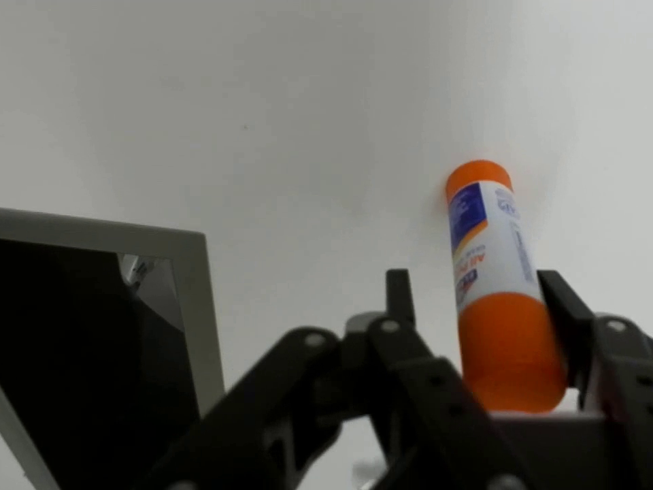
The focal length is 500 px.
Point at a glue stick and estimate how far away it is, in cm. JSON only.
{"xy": [500, 273], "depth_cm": 15.2}
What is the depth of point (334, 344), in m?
0.118
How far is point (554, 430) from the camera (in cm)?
9.2
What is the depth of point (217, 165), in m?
0.211
